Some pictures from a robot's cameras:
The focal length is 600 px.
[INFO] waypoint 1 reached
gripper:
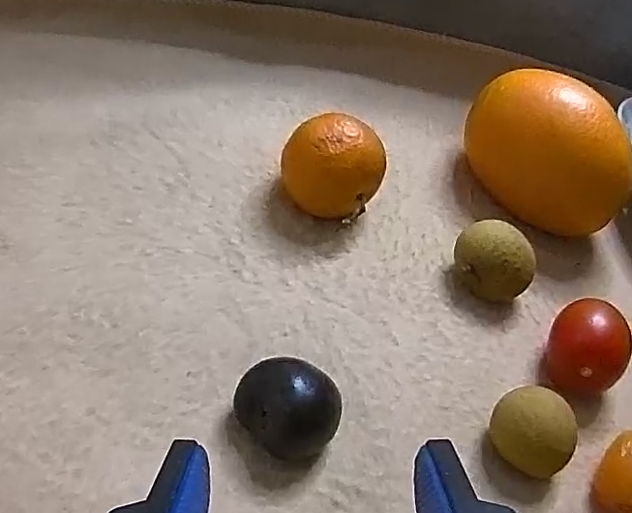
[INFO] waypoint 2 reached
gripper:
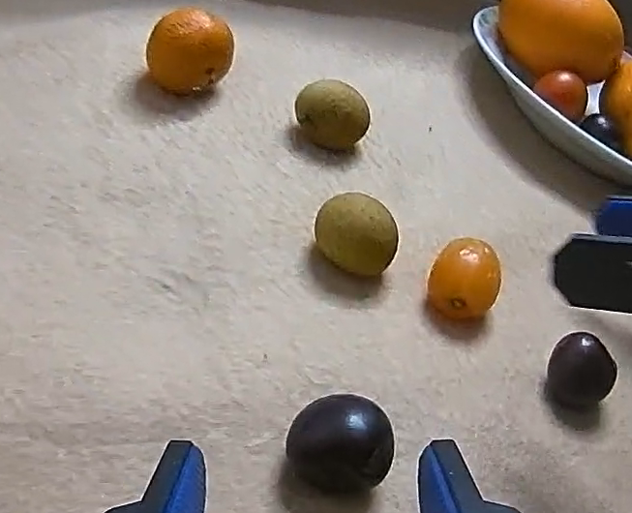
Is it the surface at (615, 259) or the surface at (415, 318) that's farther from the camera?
the surface at (415, 318)
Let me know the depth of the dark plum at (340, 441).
0.126 meters
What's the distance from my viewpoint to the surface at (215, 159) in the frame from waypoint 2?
0.213 meters
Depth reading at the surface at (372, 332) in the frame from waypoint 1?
0.199 meters
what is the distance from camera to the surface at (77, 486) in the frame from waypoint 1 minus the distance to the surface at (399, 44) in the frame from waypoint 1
-0.158 meters
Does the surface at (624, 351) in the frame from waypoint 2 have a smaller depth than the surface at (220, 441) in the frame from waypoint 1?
nope
